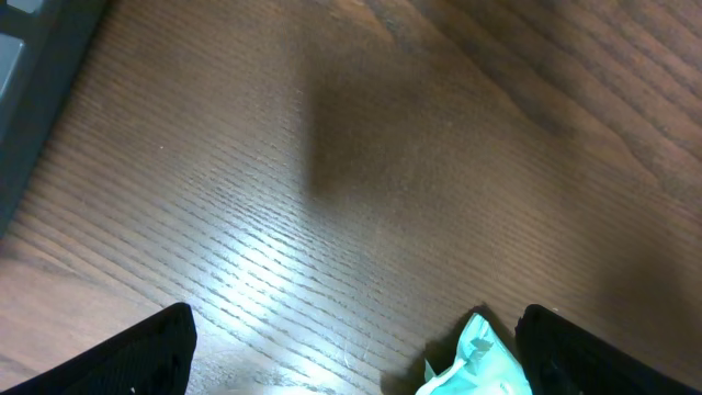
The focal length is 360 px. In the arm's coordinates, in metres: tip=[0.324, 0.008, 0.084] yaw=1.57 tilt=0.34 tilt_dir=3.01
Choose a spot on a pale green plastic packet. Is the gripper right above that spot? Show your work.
Pale green plastic packet: at (486, 372)
Spot straight below the gripper: (344, 240)
Gap right in the image ≈ 0.075 m
Gap up in the image ≈ -0.067 m
Image right, in the arm's axes = (cos(yaw), sin(yaw)) = (cos(1.57), sin(1.57)) = (0.001, 1.000)
Image up, in the arm's axes = (-sin(yaw), cos(yaw)) = (-1.000, 0.001)
Move = gap right × image right + gap up × image up = 0.075 × (0.001, 1.000) + (-0.067) × (-1.000, 0.001) = (0.067, 0.075) m
Goal = tip + move = (0.324, 0.008) + (0.067, 0.075) = (0.391, 0.083) m
Length of the move = √(0.067² + 0.075²) = 0.101 m
Lined up (within 0.02 m)? 0.101 ≥ 0.02, so no
